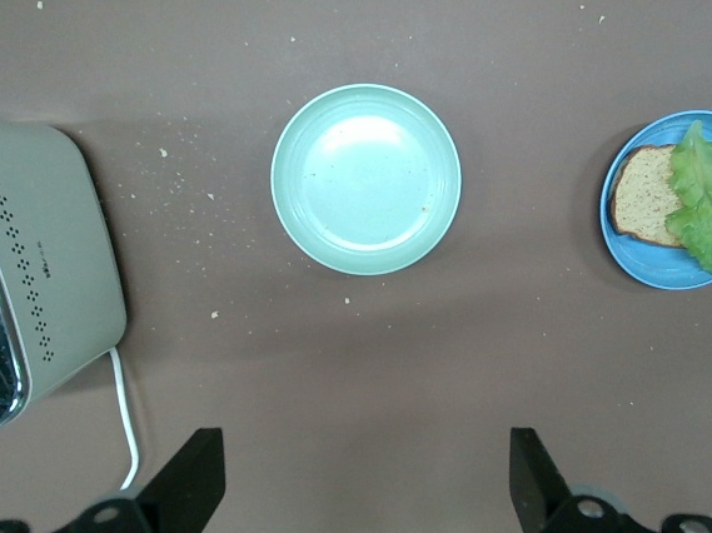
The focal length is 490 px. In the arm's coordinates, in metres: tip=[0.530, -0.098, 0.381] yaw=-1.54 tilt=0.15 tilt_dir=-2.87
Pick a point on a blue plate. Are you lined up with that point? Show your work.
Blue plate: pixel (366, 177)
Where the gripper would land: (377, 231)
Gap right in the picture ≈ -0.011 m
Gap up in the picture ≈ 0.059 m
Picture right, in the arm's axes = (cos(yaw), sin(yaw)) = (cos(-1.54), sin(-1.54)) = (0.031, -1.000)
Picture up, in the arm's axes = (-sin(yaw), cos(yaw)) = (1.000, 0.031)
Move = gap right · picture right + gap up · picture up = -0.011 · (0.031, -1.000) + 0.059 · (1.000, 0.031) = (0.059, 0.013) m
Target = tip + move = (0.530, -0.098) + (0.059, 0.013) = (0.589, -0.085) m
Length of the move = √(0.059² + 0.013²) = 0.060 m
Lined up (within 0.02 m)? 0.060 ≥ 0.02, so no
